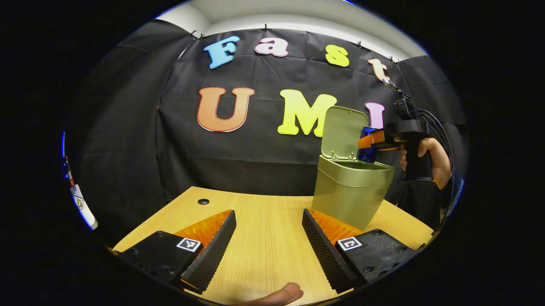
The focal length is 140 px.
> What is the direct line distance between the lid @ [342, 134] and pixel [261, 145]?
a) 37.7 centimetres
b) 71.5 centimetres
a) 37.7 centimetres
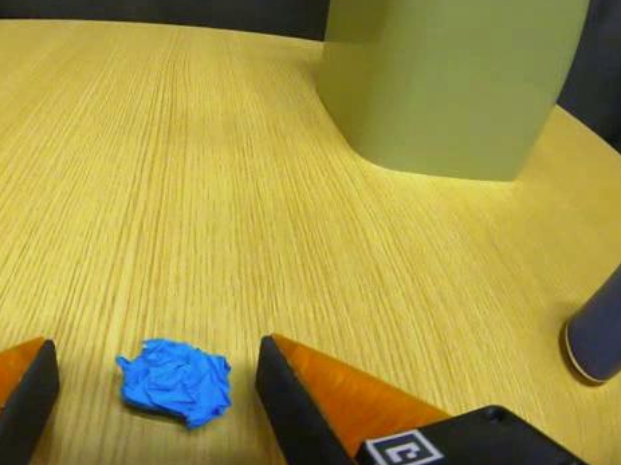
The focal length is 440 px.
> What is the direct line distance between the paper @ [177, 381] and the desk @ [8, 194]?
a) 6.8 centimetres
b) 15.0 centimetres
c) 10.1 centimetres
b) 15.0 centimetres
